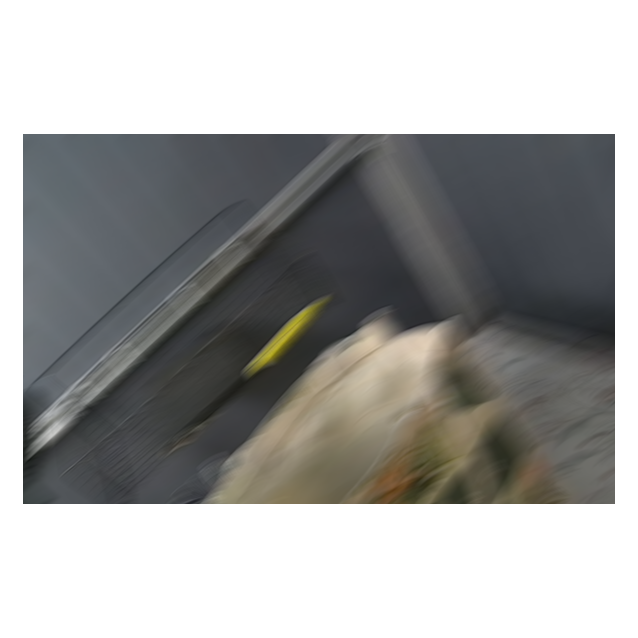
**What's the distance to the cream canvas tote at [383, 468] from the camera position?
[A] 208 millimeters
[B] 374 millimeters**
B

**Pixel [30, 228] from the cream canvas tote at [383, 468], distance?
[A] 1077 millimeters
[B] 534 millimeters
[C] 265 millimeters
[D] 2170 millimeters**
B

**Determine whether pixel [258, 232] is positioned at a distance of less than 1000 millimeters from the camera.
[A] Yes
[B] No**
A

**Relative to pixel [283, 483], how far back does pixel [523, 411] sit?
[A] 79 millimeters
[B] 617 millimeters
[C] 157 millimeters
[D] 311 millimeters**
C

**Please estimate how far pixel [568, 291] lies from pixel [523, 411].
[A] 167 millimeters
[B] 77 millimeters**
A

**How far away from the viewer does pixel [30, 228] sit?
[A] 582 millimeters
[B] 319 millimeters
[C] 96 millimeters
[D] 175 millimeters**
A

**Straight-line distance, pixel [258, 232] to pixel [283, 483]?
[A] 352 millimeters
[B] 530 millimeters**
A

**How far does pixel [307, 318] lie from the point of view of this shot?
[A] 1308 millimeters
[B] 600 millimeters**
B

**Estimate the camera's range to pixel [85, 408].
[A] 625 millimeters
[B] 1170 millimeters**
A

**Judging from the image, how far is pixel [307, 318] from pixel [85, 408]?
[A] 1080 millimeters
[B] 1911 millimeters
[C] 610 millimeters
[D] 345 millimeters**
D

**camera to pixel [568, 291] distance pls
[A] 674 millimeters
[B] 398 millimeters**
A

